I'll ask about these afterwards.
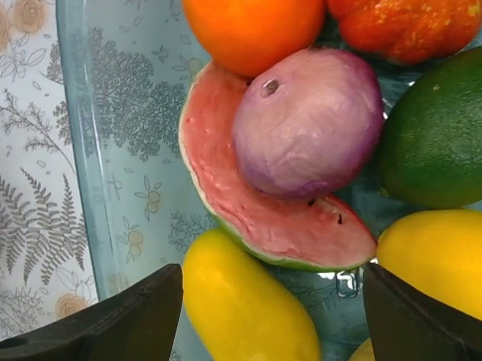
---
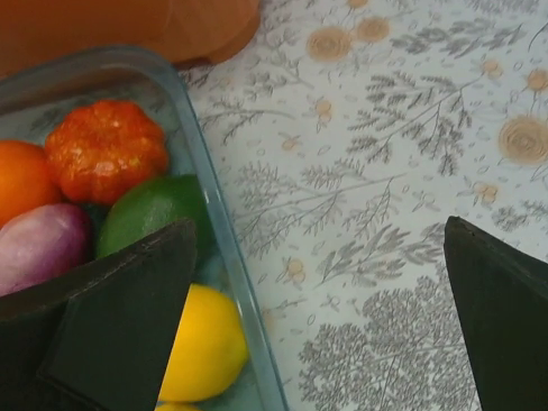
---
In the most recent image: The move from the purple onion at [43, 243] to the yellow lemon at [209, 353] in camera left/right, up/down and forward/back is 10.4 centimeters to the right, 5.5 centimeters down and 2.2 centimeters back.
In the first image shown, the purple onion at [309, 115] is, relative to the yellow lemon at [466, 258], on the left.
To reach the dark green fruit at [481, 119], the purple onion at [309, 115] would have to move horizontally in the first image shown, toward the right.
